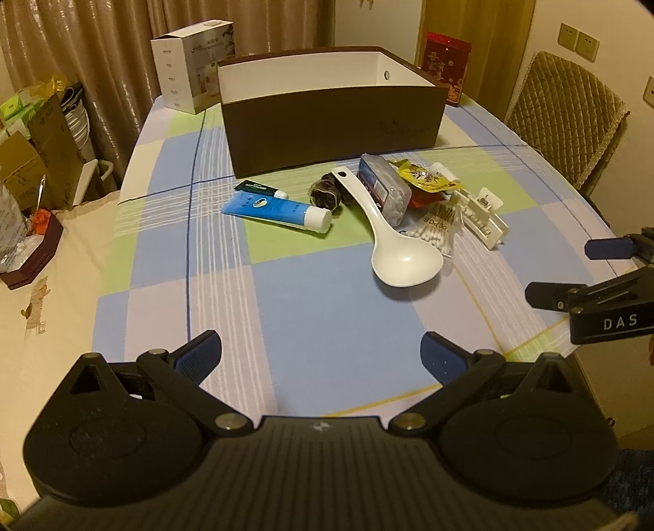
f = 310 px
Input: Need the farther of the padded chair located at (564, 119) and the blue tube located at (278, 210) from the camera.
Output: The padded chair
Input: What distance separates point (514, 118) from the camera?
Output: 89.9 cm
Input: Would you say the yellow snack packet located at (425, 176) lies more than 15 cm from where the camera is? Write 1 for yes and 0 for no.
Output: 1
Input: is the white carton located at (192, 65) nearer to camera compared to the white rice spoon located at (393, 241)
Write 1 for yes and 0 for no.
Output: 0
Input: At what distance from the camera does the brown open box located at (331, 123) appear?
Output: 39.1 cm
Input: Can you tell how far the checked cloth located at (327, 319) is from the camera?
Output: 28.2 cm
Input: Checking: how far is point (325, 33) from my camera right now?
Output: 131.3 cm
